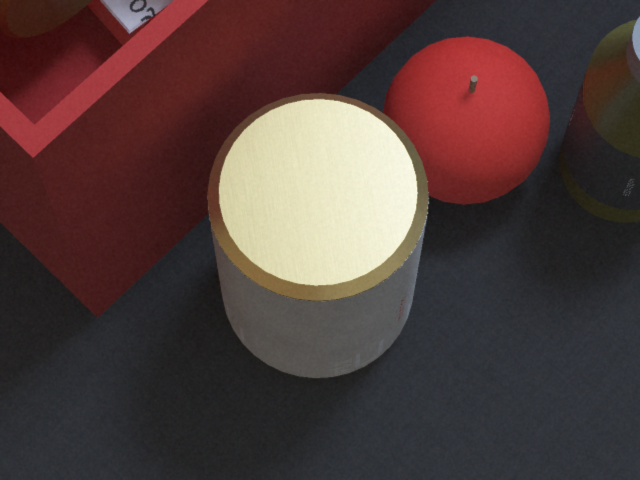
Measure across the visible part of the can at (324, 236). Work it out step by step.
Actual size ≈ 7.1 cm
Endpoints: (210, 220), (420, 250)
Size in pixels = √((420 - 210)² + (250 - 220)²) = 212 px
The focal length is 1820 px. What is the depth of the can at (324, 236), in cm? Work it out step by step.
Depth = focal length × actual size / size in pixels = 1820 × 7.1 / 212 = 61.0 cm
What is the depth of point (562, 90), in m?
0.736
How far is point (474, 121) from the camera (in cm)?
66.9
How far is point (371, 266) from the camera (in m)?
0.596
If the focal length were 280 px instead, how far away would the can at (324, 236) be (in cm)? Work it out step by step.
Depth = focal length × actual size / size in pixels = 280 × 7.1 / 212 = 9.4 cm
